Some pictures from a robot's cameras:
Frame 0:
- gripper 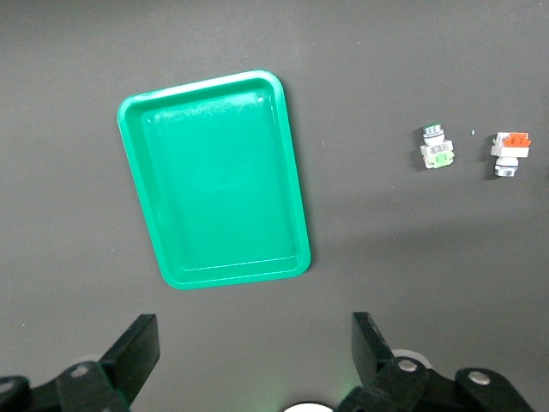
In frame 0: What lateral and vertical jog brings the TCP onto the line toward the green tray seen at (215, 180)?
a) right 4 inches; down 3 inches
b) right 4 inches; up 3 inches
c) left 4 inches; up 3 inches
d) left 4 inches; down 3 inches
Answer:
c)
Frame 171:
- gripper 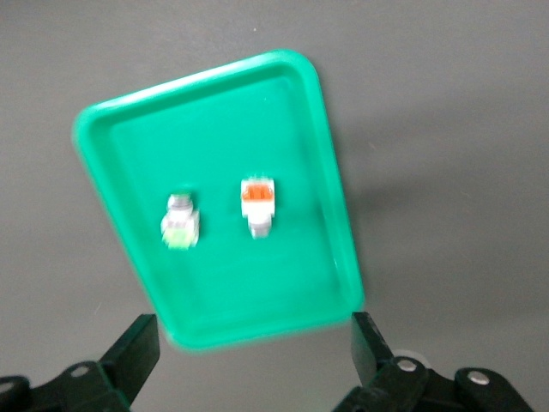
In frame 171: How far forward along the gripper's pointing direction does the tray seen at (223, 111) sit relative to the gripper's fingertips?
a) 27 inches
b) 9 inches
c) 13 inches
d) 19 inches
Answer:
b)
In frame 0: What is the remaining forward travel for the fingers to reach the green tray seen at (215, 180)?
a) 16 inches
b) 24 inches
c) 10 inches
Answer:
a)
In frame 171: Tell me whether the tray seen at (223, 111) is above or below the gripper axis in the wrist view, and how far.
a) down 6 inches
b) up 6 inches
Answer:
b)
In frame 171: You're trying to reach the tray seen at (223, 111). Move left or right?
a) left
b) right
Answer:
a)
